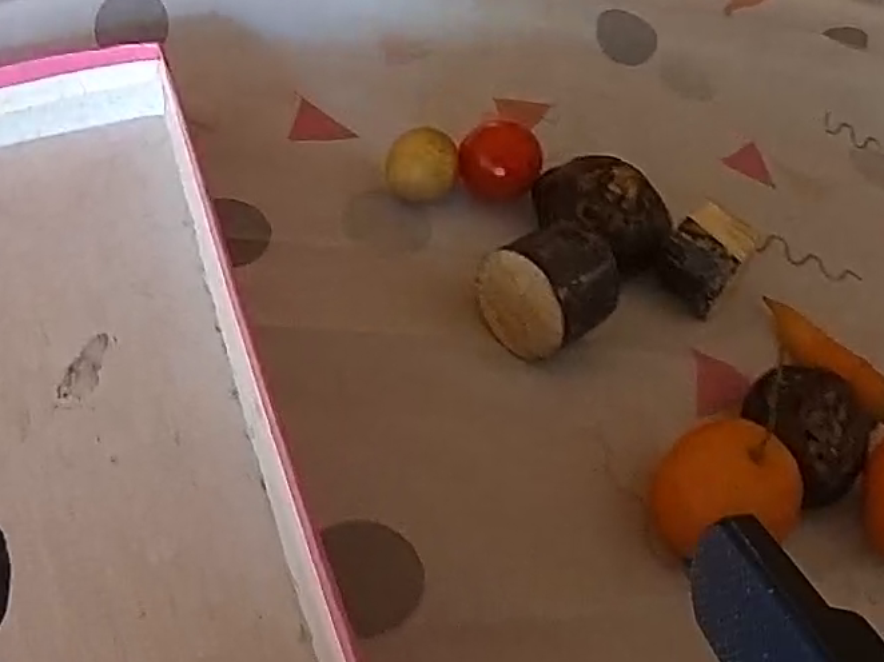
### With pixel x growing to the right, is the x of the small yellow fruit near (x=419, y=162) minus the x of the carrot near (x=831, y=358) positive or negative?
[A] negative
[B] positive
[A]

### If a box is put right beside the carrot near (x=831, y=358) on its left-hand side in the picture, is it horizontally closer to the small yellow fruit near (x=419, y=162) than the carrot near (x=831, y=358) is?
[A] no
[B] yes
[B]

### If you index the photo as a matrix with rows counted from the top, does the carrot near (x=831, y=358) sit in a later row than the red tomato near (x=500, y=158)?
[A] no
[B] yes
[B]

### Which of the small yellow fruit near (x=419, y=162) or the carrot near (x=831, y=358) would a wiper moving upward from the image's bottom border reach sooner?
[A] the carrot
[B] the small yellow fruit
[A]

